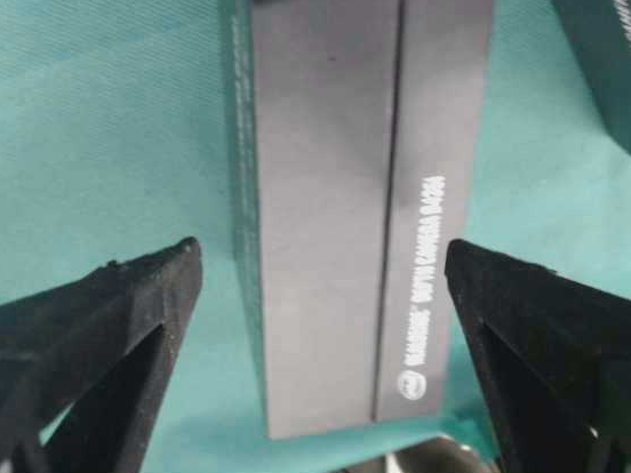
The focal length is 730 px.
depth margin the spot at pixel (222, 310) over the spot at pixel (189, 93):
51 millimetres.
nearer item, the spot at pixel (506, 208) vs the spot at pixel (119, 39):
The spot at pixel (119, 39).
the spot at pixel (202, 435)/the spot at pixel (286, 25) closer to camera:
The spot at pixel (286, 25).
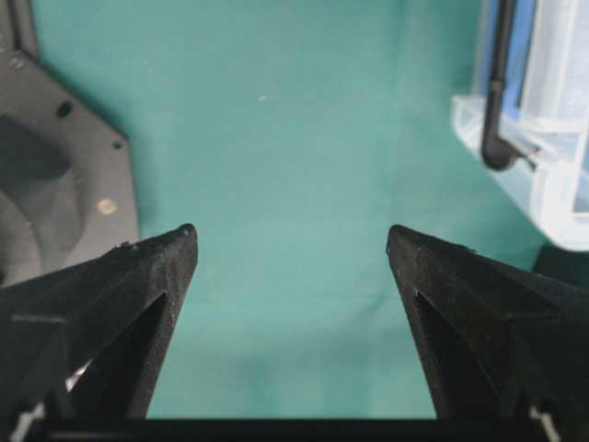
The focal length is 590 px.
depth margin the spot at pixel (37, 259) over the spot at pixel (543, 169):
106 millimetres.
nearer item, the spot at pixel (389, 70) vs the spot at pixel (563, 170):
The spot at pixel (563, 170).
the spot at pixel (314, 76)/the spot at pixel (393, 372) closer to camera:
The spot at pixel (314, 76).
